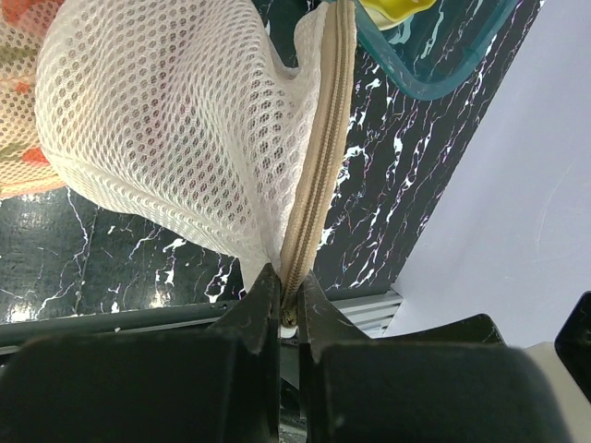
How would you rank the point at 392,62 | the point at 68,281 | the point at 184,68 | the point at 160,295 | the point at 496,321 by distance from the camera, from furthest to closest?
1. the point at 496,321
2. the point at 160,295
3. the point at 68,281
4. the point at 392,62
5. the point at 184,68

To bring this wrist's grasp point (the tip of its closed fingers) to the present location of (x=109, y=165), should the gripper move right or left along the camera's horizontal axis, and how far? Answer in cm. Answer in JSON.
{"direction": "left", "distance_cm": 8.4}

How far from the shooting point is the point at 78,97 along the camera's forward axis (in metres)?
0.160

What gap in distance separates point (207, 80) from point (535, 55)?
60.1cm

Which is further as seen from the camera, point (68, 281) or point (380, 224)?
point (380, 224)

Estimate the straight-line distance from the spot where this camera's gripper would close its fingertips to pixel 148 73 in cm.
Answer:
10.7

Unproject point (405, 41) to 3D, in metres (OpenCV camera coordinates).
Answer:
(0.119, -0.199, 0.389)

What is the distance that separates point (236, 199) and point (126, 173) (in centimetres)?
5.7

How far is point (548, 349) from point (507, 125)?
503 mm

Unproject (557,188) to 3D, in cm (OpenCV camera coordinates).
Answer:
(38.6, -5.4, 52.7)

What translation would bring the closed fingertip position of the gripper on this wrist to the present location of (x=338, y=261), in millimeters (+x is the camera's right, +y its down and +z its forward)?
(62, 34, 374)

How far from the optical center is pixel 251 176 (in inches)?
5.14

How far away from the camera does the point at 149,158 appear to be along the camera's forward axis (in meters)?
0.158

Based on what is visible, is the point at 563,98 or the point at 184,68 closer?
the point at 184,68

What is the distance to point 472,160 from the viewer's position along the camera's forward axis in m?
0.605

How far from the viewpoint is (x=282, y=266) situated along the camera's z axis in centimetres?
11.9

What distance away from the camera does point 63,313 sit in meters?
0.311

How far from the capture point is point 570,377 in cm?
16.4

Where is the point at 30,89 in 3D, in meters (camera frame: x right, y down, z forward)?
(-0.134, -0.068, 0.180)

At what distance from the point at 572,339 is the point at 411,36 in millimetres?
342

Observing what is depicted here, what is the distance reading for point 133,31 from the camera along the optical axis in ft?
0.511

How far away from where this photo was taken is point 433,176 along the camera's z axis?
56.2cm

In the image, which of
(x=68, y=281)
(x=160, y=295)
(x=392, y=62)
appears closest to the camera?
(x=392, y=62)

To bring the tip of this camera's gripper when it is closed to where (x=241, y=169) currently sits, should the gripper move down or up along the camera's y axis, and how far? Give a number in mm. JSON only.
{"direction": "up", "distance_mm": 40}

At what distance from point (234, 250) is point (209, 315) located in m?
0.296

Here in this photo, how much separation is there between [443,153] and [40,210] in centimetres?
51.1

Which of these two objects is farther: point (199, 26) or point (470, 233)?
point (470, 233)
